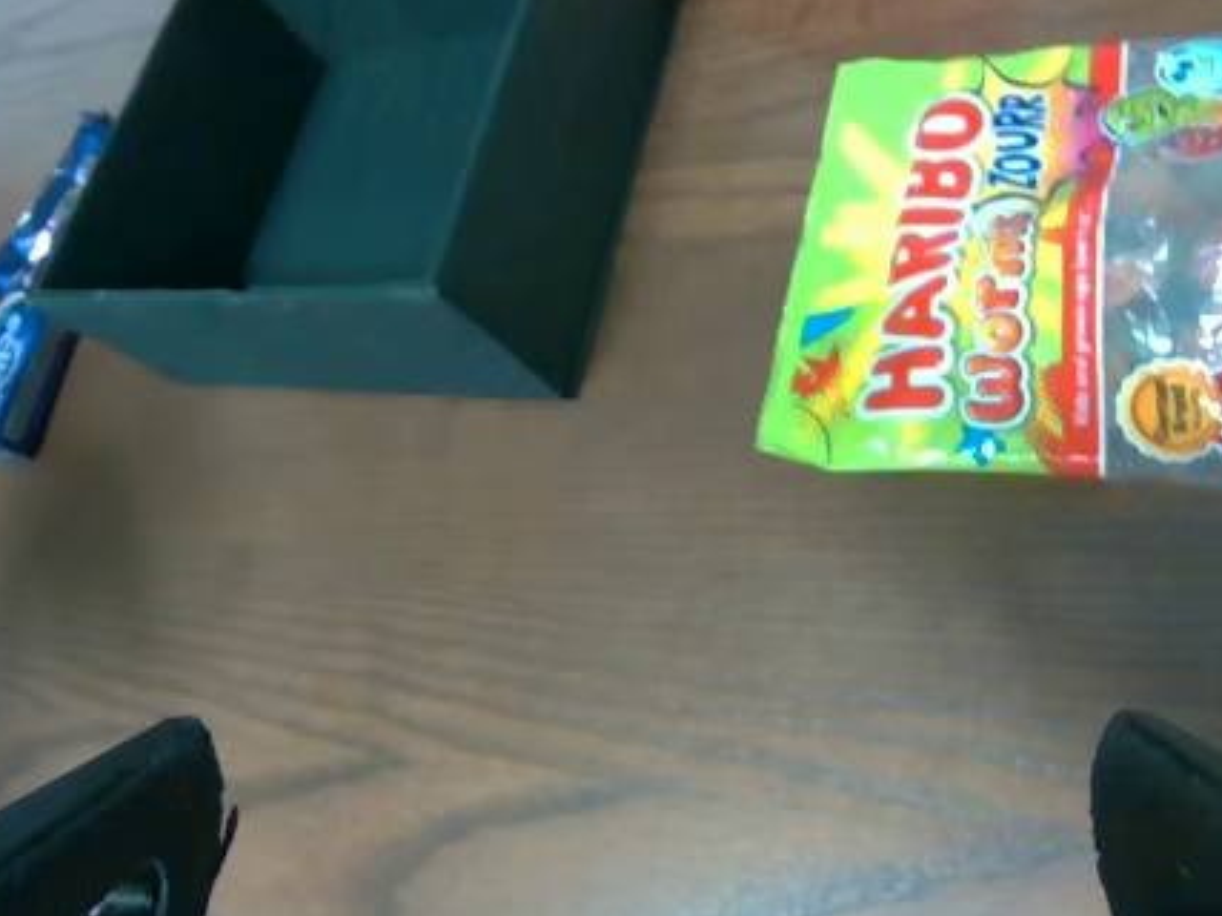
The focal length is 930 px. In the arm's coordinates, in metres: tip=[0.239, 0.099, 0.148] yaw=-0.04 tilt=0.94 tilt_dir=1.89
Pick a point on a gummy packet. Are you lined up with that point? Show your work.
Gummy packet: pixel (1180, 264)
Going straight down, the gripper lands at: (921, 843)
Offset right in the picture ≈ 0.082 m
Offset up in the picture ≈ 0.129 m
Picture right, in the arm's axes = (cos(yaw), sin(yaw)) = (cos(-0.04), sin(-0.04)) = (0.999, -0.040)
Picture up, in the arm's axes = (-sin(yaw), cos(yaw)) = (0.040, 0.999)
Move = offset right × picture right + offset up × picture up = 0.082 × (0.999, -0.040) + 0.129 × (0.040, 0.999) = (0.087, 0.126) m
Target = tip + move = (0.239, 0.099) + (0.087, 0.126) = (0.326, 0.225) m
Distance to move = √(0.087² + 0.126²) = 0.153 m
Lined up (within 0.02 m)? 0.153 ≥ 0.02, so no
